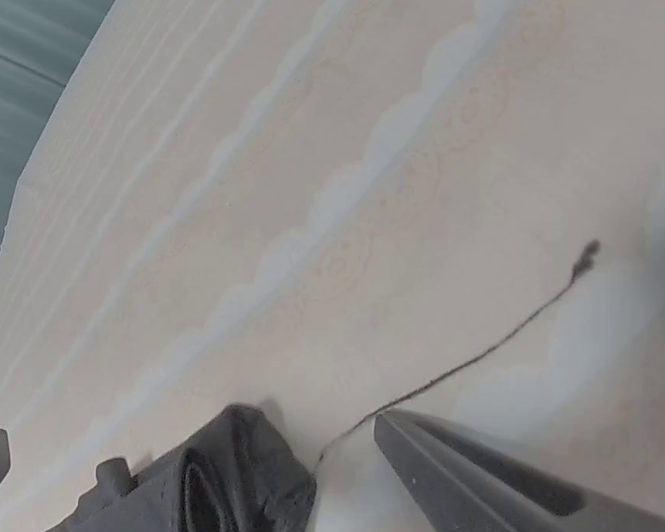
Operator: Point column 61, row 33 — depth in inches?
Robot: 39.2
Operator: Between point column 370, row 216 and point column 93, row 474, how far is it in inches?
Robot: 7.2
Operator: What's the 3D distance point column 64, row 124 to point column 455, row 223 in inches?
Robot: 31.8
